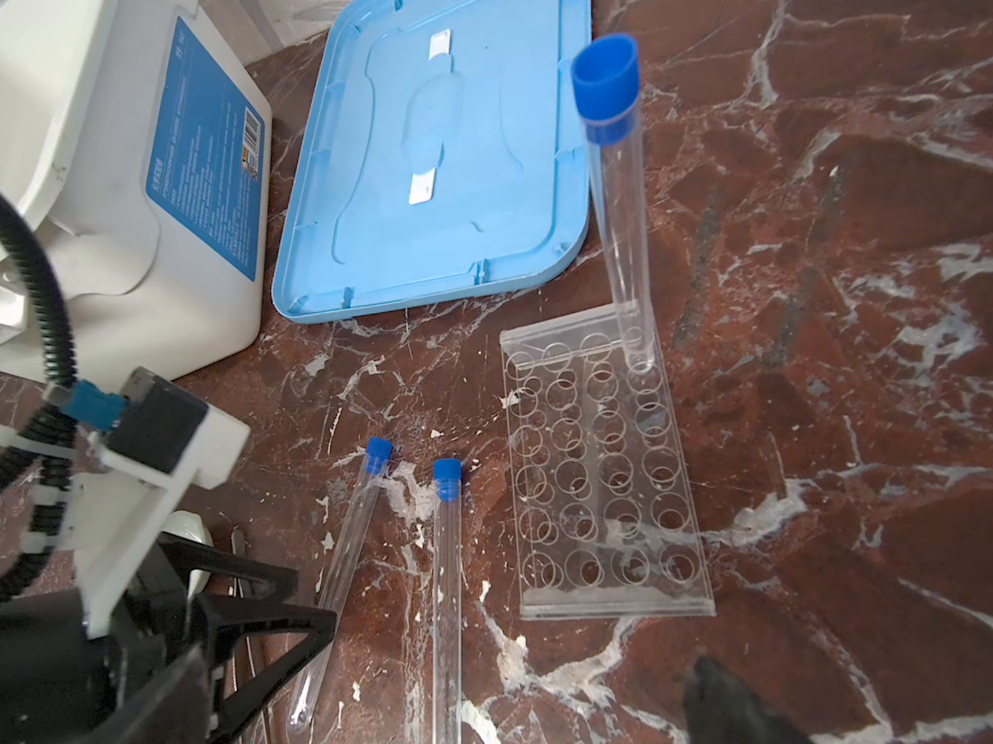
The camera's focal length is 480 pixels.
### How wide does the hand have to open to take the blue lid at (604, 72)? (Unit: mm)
15 millimetres

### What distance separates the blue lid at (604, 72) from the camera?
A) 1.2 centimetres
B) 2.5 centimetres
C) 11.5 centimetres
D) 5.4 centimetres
C

